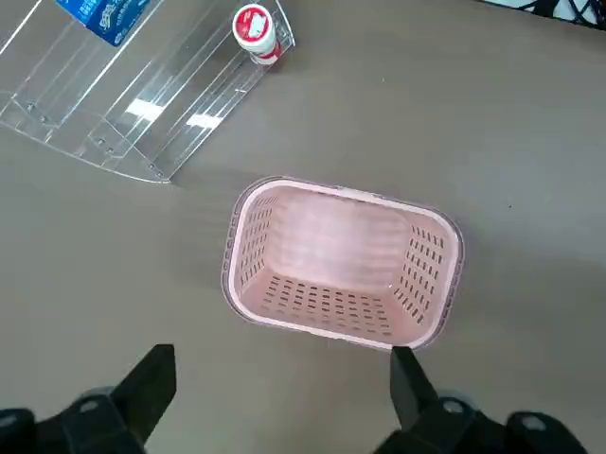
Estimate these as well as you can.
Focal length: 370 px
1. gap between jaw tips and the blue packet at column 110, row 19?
Approx. 40.4 cm
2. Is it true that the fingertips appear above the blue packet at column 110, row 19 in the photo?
No
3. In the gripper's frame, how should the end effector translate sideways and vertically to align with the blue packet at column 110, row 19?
Left 19.9 cm; up 24.3 cm
